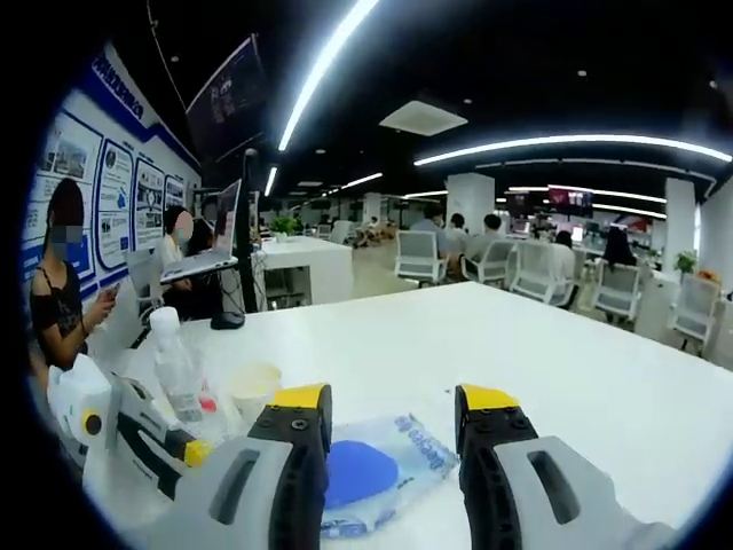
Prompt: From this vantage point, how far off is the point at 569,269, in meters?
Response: 1.973 m

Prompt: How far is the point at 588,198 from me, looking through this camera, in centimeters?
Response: 210.5 cm

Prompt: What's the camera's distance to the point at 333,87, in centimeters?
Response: 225.9 cm

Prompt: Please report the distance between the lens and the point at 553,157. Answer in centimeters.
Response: 343.7 cm

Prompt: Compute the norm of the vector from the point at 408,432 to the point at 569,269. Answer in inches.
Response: 100.6 in

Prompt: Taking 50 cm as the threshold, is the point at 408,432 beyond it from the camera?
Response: no

